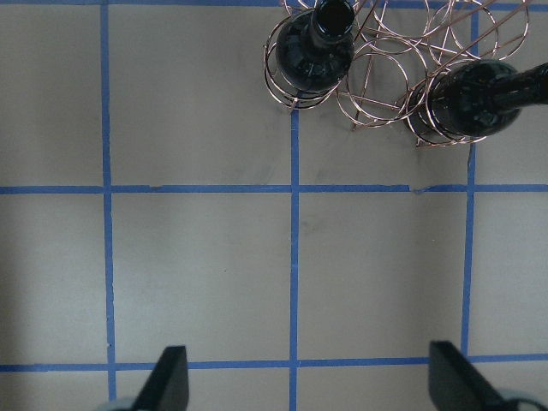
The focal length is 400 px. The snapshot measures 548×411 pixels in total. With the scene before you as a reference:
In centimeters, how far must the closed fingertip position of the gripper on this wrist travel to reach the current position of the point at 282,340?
39.9

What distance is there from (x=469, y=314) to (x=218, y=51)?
1.603 ft

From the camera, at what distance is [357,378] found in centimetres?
54.6

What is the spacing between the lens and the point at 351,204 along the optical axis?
52.8 cm

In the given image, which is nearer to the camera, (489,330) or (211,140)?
(211,140)

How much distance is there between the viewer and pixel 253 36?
0.506 meters

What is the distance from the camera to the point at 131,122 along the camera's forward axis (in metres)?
0.508

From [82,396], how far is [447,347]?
1.811 feet

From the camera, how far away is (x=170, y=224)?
0.520 metres

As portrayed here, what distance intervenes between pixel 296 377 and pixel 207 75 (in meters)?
0.420

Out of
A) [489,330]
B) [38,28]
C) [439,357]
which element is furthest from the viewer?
[489,330]

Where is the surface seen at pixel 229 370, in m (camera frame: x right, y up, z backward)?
(-0.067, -0.228, -0.538)

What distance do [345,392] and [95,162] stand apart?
1.497 feet

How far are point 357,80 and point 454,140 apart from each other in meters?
0.155

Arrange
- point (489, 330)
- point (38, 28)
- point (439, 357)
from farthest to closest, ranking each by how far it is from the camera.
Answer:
point (489, 330) → point (38, 28) → point (439, 357)

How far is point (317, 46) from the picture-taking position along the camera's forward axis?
0.981 feet

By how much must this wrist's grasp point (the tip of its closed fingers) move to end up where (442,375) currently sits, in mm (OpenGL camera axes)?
(44, 2, 27)

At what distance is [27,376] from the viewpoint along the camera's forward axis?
52.6 centimetres

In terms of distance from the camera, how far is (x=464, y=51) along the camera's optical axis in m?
0.501

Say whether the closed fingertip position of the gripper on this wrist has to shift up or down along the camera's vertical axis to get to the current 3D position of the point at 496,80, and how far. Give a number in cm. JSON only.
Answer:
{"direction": "up", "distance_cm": 16.6}

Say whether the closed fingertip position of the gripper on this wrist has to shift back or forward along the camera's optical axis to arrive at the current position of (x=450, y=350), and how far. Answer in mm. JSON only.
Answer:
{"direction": "back", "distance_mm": 26}

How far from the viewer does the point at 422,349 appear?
54.7 centimetres

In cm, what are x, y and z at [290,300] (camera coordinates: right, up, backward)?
(1.6, -13.2, -53.4)

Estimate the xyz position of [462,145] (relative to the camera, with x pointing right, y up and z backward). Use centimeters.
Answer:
(24.5, 7.6, -52.9)

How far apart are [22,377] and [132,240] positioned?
239 millimetres

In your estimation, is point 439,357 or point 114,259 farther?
point 114,259

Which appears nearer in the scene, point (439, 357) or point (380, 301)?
point (439, 357)
